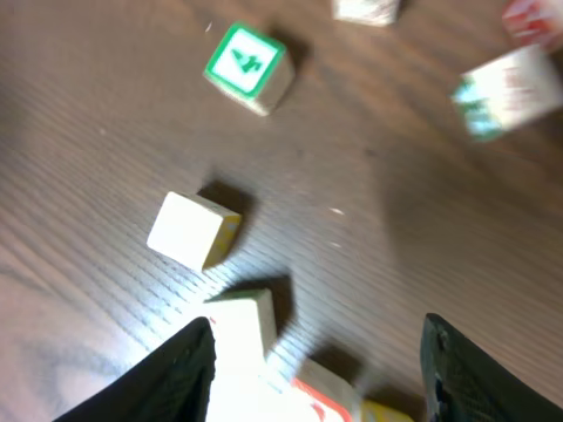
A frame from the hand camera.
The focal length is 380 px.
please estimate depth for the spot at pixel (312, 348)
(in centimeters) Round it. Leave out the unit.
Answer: 20
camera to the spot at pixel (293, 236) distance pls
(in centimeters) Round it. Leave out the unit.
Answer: 20
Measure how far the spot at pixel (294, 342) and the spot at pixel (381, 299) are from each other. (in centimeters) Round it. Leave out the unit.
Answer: 5
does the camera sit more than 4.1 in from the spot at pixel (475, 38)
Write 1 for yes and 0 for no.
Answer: 1
